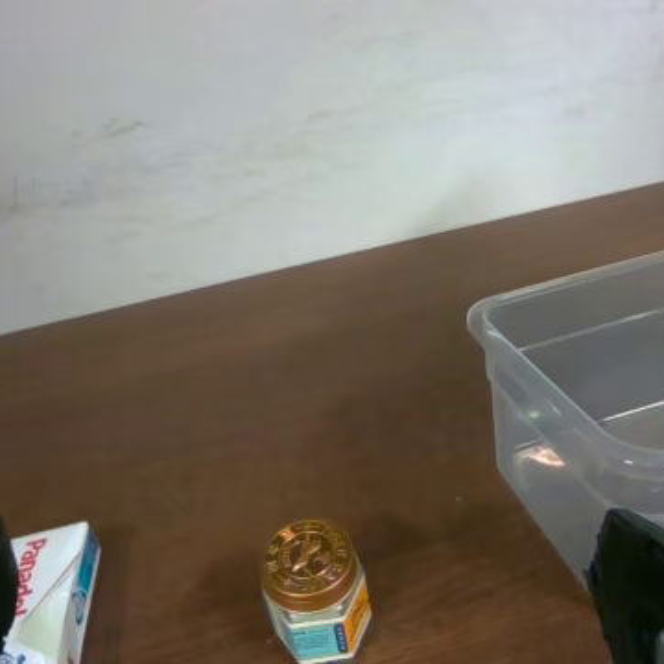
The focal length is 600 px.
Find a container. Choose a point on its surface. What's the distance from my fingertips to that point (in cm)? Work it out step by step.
Where the fingertips would meet: at (305, 545), depth ≈ 9.5 cm
Container: at (314, 574), depth ≈ 23.6 cm
Ahead = object depth − fingertip depth = 23.6 − 9.5 = 14.1 cm
Right of the fingertips ≈ 0.2 cm
Down from the fingertips ≈ 6.1 cm
Distance = √(ahead² + right² + down²) = √(14.1² + 0.2² + 6.1²) = 15.4 cm
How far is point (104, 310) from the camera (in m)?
0.618
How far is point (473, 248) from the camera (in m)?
0.603
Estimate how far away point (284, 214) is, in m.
0.611
